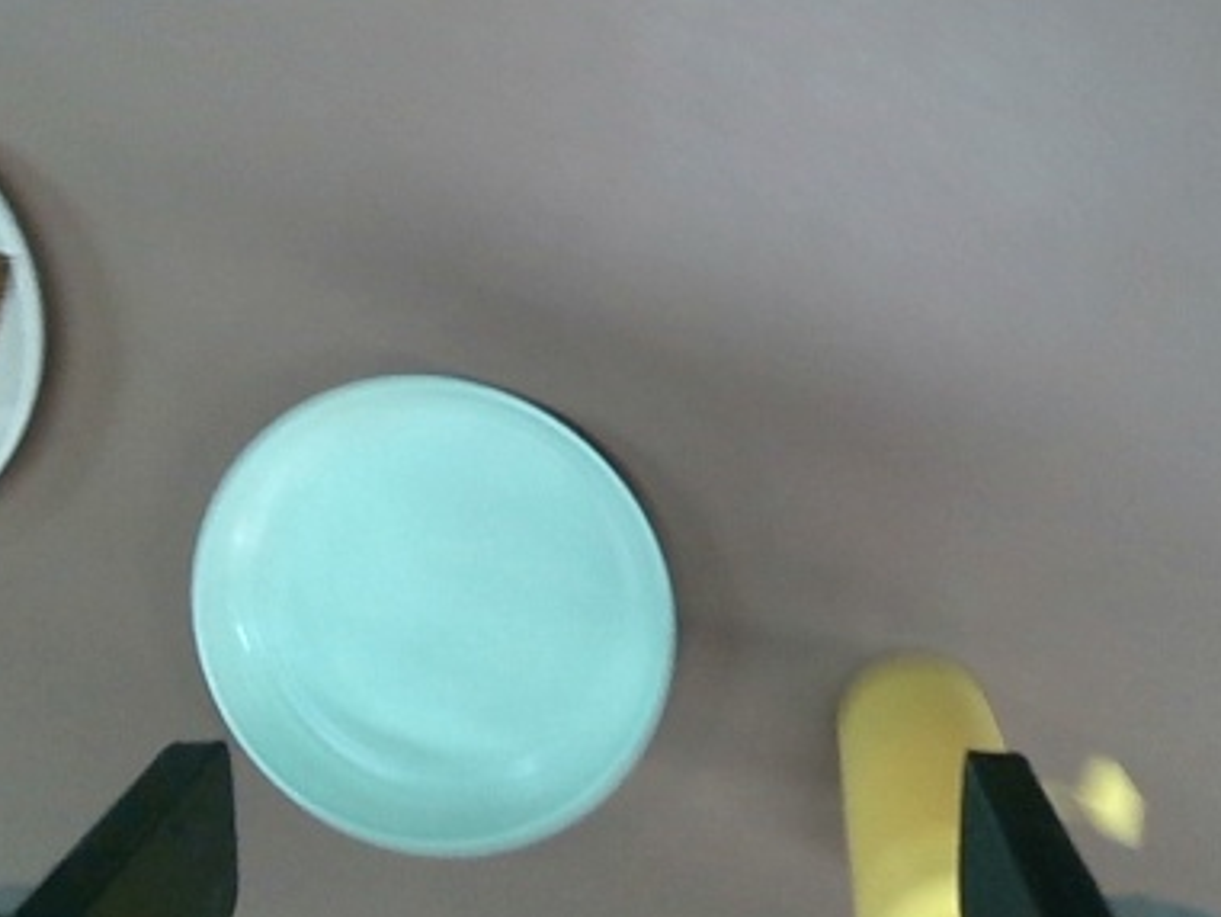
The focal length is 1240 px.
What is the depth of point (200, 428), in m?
0.53
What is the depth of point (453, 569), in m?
0.51
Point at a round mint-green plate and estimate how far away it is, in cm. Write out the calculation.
Position in the image: (431, 581)
Opposite edges: (257, 438), (608, 789)
Size in the image = sqrt((608 - 257)**2 + (789 - 438)**2) = 496 px
Physical size ~ 20.1 cm
Distance = focal length * physical size / size in the image = 1240 * 20.1 / 496 = 50.2 cm
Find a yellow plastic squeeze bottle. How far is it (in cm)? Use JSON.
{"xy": [914, 710], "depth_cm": 46.9}
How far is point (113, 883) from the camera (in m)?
0.12
